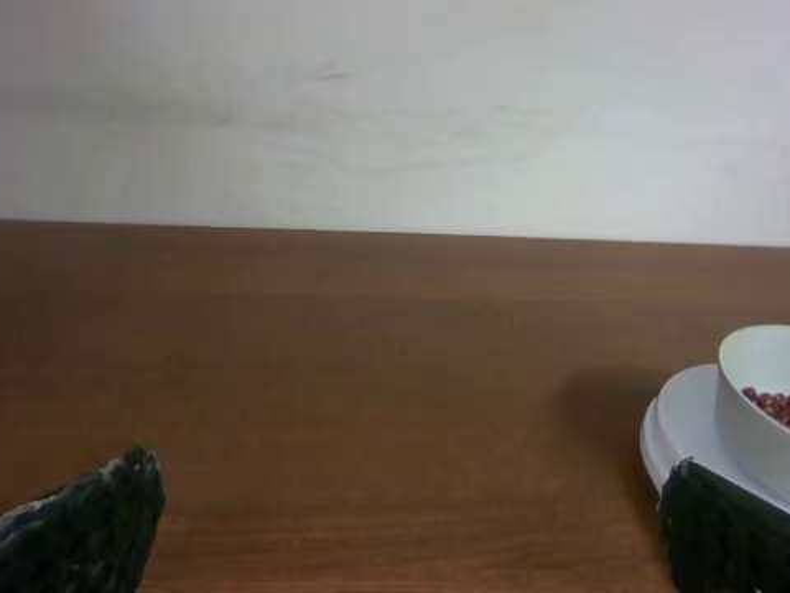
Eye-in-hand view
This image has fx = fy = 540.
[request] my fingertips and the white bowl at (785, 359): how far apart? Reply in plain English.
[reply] The gap between the jaw tips and the white bowl at (785, 359) is about 31.9 cm.
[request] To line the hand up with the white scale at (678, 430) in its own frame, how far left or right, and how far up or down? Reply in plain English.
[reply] The in-plane displacement from the gripper axis to the white scale at (678, 430) amounts to 14.8 cm to the right and 13.0 cm down.
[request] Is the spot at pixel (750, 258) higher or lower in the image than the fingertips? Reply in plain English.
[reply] The spot at pixel (750, 258) is higher in the image.
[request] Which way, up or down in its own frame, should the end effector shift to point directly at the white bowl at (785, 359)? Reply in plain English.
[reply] In the end effector's frame, pointing straight at the white bowl at (785, 359) requires the gripper to move down.
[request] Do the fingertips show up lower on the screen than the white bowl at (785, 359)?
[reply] Yes.
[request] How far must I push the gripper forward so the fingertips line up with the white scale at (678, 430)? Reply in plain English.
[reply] Along the tool axis, the white scale at (678, 430) sits beyond the tool tip by 17.0 cm.
